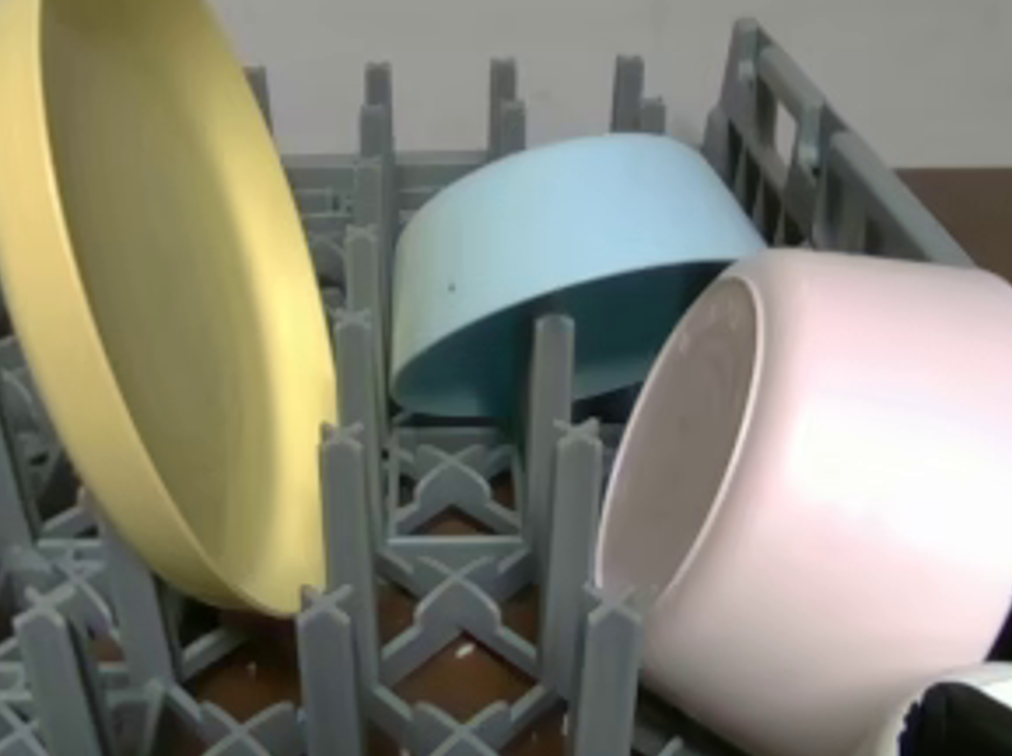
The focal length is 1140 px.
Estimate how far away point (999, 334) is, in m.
0.21
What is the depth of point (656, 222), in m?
0.30
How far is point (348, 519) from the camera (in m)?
0.27
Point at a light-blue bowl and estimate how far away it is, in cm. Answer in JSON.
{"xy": [593, 225], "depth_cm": 29.9}
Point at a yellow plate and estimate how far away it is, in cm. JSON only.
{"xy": [159, 278], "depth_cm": 31.9}
